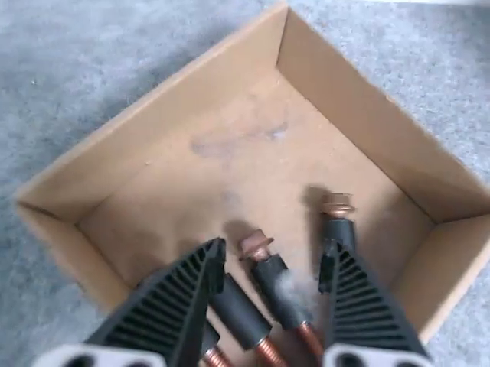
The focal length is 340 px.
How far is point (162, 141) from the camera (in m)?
0.187
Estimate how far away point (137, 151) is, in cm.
17.6
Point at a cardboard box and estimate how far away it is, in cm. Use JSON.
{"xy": [269, 122], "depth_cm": 21.4}
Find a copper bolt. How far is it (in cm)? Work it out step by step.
Location: (338, 206)
Endpoints: (322, 205), (351, 205)
Size in the image = 351 - 322 = 29 px
Physical size ≈ 1.6 cm
Depth = focal length × physical size / size in the image = 340 × 1.6 / 29 = 18.8 cm
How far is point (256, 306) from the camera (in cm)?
18.2
